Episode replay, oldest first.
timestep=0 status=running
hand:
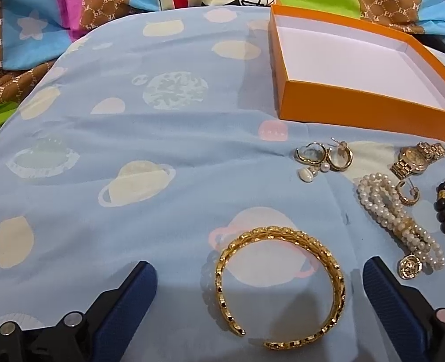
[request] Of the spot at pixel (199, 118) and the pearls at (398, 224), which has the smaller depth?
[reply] the pearls at (398, 224)
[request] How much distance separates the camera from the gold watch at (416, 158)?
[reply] approx. 15.4 centimetres
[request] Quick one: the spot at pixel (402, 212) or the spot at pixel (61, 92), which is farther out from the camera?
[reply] the spot at pixel (61, 92)
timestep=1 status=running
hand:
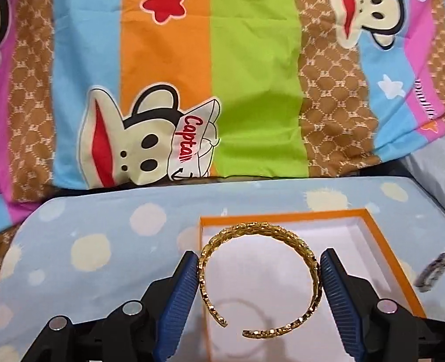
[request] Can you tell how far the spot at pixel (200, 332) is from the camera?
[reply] approx. 21.6 centimetres
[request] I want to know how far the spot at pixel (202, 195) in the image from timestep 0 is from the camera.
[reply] approx. 14.3 centimetres
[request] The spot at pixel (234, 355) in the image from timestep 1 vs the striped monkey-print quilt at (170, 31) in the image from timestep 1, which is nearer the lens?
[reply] the spot at pixel (234, 355) in the image from timestep 1
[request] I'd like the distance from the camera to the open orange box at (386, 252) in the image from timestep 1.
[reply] approx. 25.6 centimetres
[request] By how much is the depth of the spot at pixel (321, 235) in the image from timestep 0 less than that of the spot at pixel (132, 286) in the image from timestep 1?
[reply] 12.0 centimetres
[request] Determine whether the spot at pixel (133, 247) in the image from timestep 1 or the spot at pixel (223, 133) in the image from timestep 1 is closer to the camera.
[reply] the spot at pixel (133, 247) in the image from timestep 1
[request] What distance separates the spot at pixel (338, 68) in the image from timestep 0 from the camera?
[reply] approx. 23.3 centimetres
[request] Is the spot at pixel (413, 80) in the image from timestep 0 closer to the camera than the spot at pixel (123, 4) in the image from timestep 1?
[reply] yes
